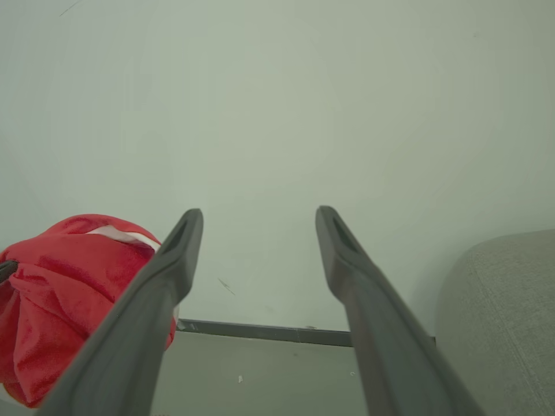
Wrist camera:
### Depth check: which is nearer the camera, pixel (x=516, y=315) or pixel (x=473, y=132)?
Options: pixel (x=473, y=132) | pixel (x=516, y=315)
pixel (x=516, y=315)

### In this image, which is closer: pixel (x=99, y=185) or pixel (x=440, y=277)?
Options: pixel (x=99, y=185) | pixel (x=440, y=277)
pixel (x=440, y=277)

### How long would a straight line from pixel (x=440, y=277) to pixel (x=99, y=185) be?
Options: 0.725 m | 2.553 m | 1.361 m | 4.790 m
0.725 m

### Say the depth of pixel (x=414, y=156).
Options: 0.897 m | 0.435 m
0.435 m

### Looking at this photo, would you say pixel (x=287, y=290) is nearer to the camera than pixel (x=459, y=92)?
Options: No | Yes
No

